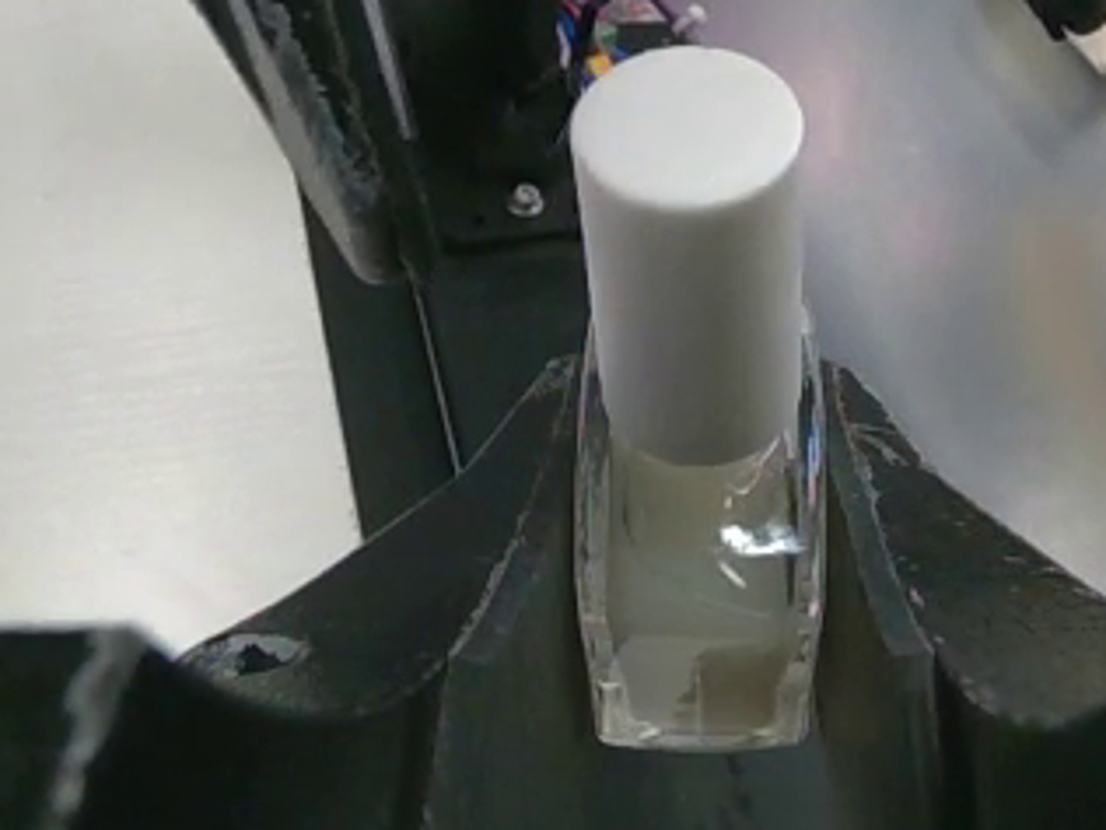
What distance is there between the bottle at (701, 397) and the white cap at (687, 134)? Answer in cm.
2.0 centimeters.
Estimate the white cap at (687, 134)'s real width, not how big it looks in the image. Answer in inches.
0.6 inches.
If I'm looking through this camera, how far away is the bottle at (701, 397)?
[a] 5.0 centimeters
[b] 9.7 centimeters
[b] 9.7 centimeters
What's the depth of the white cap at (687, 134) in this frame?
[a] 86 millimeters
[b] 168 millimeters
[a] 86 millimeters
